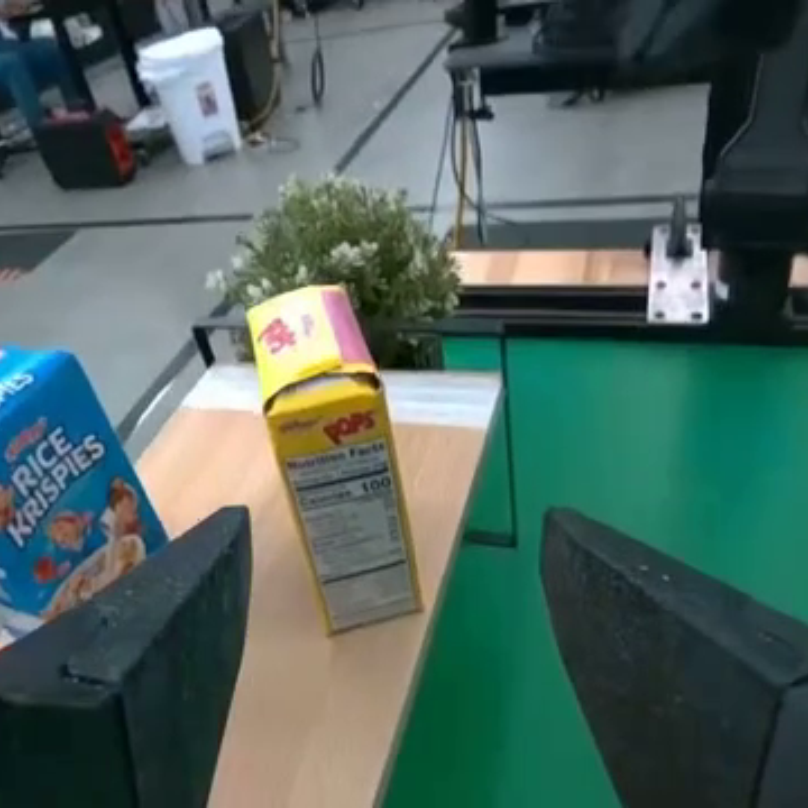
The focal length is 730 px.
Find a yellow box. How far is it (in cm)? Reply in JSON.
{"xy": [322, 391], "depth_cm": 23.5}
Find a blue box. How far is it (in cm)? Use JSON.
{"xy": [7, 458], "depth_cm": 26.8}
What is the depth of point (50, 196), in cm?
397.5
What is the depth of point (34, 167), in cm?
445.0
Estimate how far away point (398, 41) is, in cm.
502.3
